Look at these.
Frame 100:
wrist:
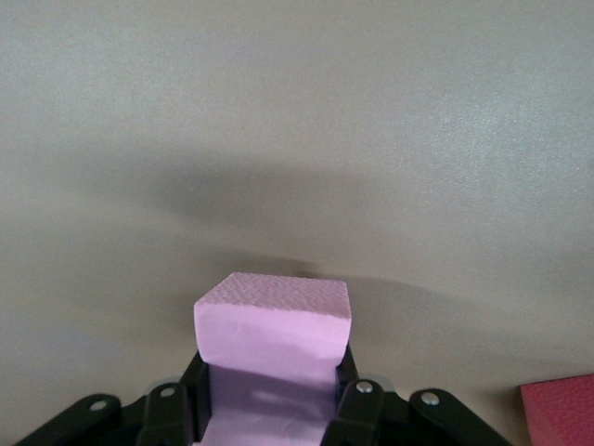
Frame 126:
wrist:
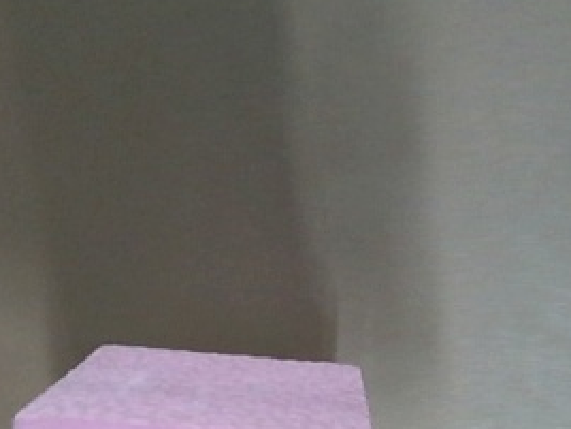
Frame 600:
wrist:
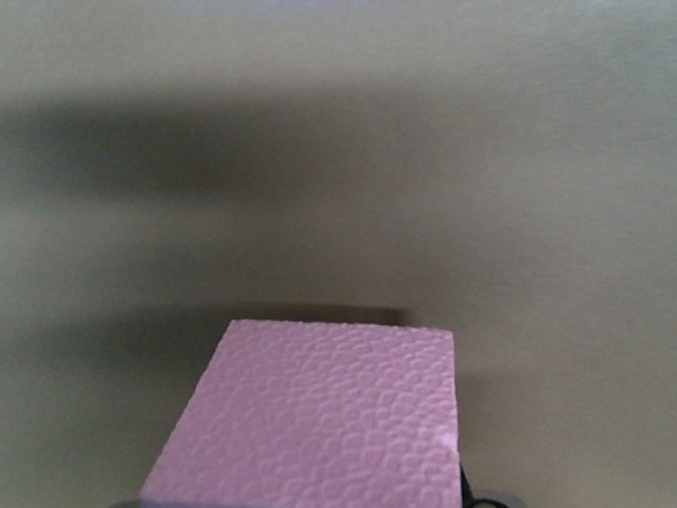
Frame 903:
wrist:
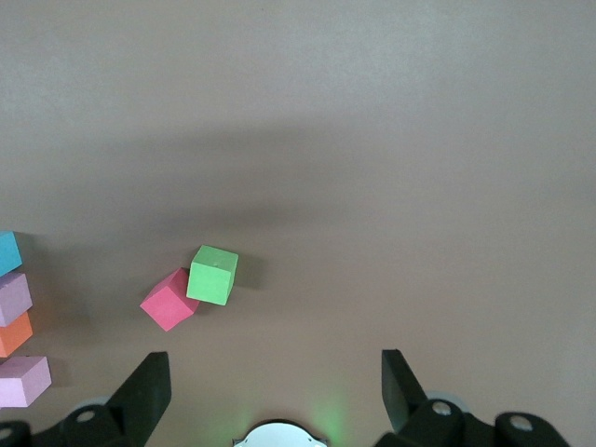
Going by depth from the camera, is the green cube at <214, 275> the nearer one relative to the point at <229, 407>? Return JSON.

{"value": true}

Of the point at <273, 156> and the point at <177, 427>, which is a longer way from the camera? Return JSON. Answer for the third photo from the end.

{"value": "point at <273, 156>"}

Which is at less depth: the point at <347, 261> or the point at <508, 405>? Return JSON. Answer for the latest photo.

{"value": "point at <347, 261>"}

